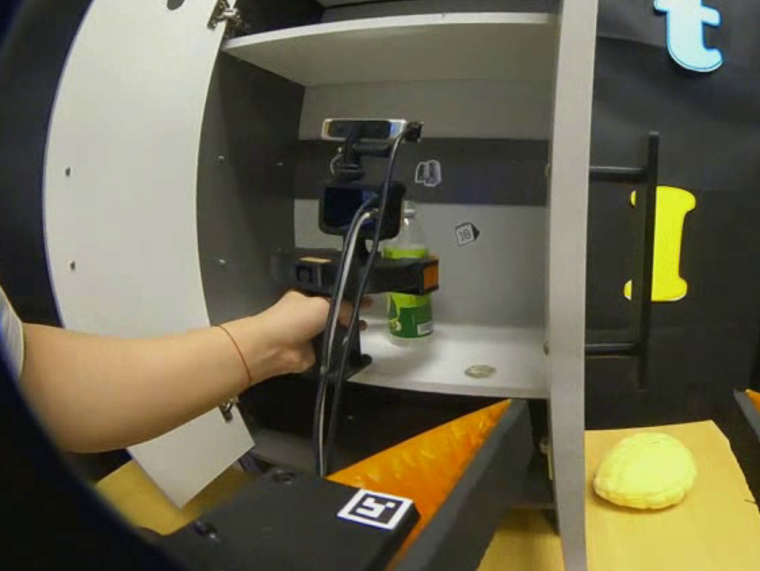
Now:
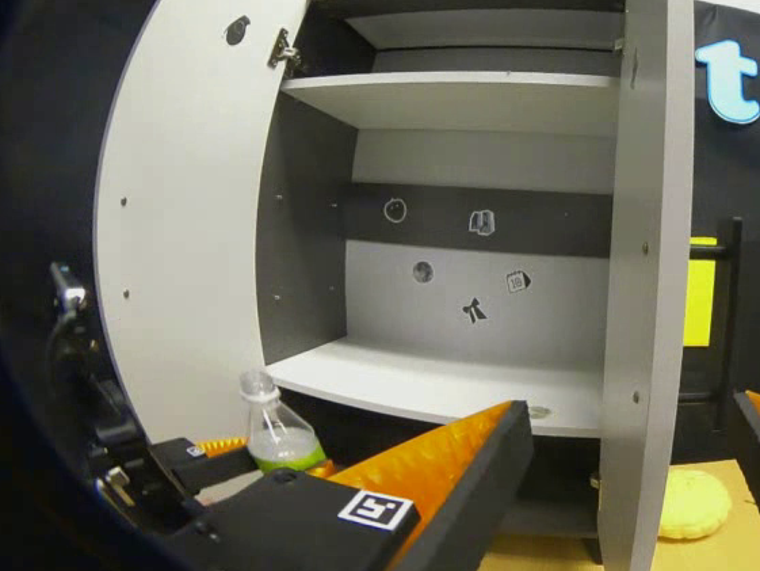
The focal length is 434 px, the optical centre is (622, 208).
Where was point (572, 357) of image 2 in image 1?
[518, 312]
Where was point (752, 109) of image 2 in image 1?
[713, 57]
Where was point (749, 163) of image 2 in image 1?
[711, 112]
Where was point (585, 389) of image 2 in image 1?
[530, 346]
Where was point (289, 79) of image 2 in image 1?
[229, 38]
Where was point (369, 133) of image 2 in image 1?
[315, 90]
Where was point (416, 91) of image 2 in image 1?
[352, 40]
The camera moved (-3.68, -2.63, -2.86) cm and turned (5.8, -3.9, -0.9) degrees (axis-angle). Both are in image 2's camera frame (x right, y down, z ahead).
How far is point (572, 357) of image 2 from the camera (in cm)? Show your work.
In image 1: (518, 312)
Lens distortion: too large to triangulate
Depth by eye ≈ 76.7 cm
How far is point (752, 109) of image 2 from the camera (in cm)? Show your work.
In image 1: (713, 57)
Lens distortion: too large to triangulate
Depth by eye ≈ 117.6 cm
